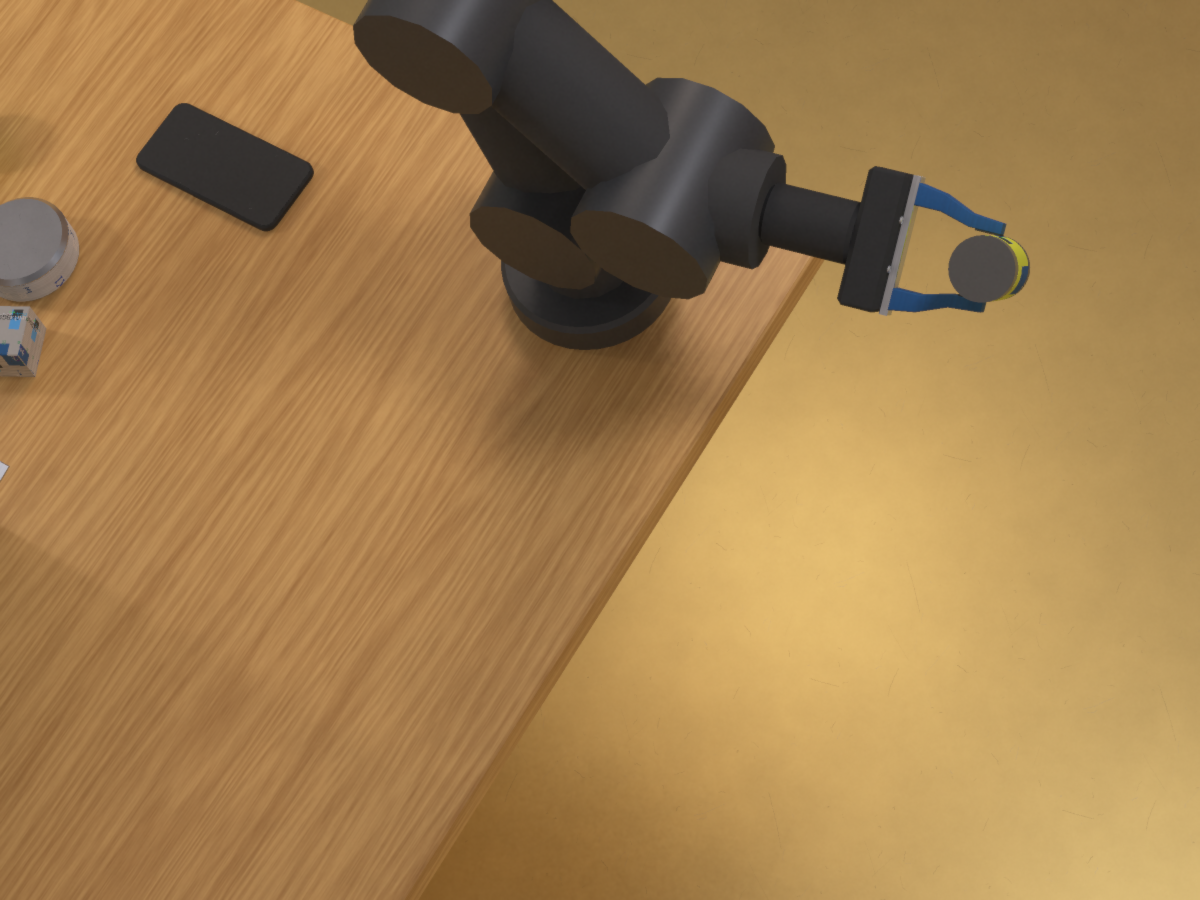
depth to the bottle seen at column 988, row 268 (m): 1.59
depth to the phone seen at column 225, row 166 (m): 2.04
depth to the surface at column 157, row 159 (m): 2.05
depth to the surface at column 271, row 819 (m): 1.79
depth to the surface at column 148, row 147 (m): 2.06
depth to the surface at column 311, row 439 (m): 1.92
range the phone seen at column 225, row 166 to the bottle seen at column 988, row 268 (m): 0.74
